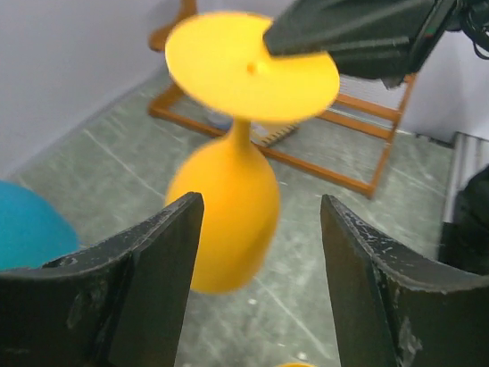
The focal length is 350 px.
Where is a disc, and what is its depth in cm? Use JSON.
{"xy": [220, 63], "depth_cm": 14.4}
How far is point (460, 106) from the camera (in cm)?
73.1
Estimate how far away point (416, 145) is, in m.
0.737
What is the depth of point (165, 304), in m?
0.101
